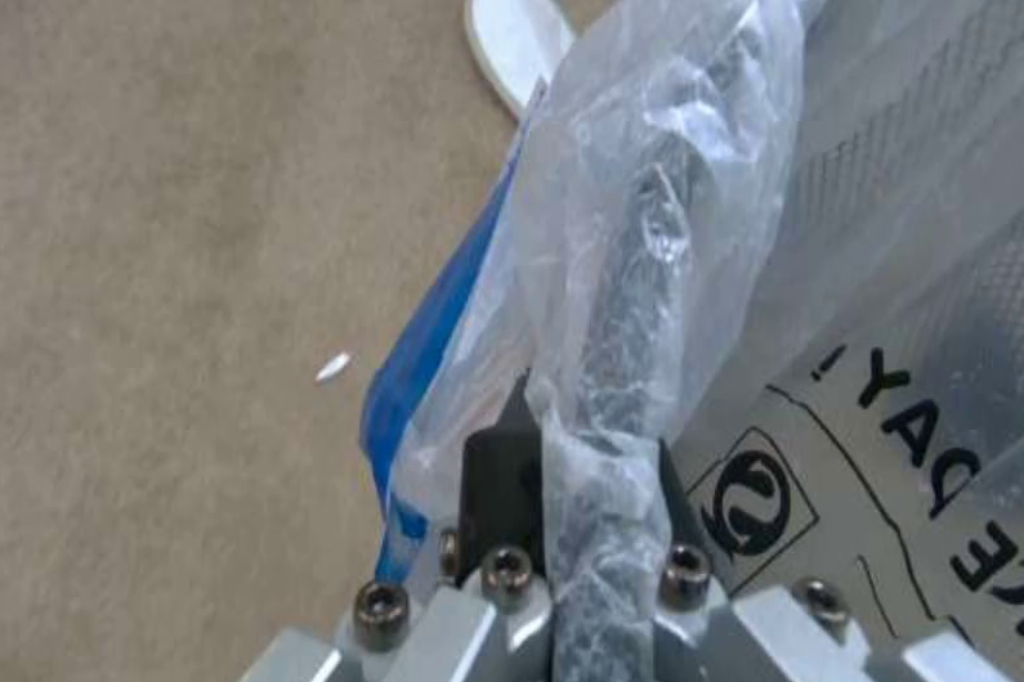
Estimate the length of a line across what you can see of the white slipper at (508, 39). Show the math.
Physical span ≈ 9.4 cm
Edge pixels: (477, 62), (557, 4)
Span in pixels = √((557 − 477)² + (62 − 4)²) = 99 px
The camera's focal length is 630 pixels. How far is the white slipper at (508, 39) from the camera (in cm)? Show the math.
Depth = focal length × physical span / span in pixels = 630 × 9.4 / 99 = 59.8 cm
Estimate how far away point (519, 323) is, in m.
0.15
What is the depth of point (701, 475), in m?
0.28
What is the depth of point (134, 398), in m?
0.45
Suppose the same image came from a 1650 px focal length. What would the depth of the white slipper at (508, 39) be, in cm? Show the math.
Depth = focal length × physical span / span in pixels = 1650 × 9.4 / 99 = 156.7 cm
